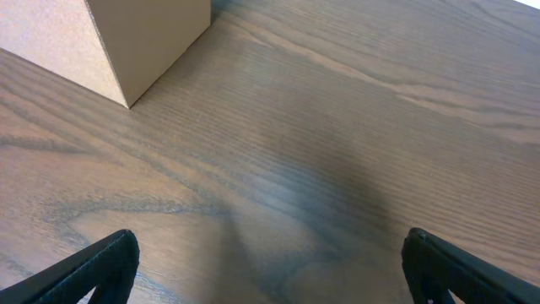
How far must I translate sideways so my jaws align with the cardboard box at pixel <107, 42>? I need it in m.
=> left 0.102
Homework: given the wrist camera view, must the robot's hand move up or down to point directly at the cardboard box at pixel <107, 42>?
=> up
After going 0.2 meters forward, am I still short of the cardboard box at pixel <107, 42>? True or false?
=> False
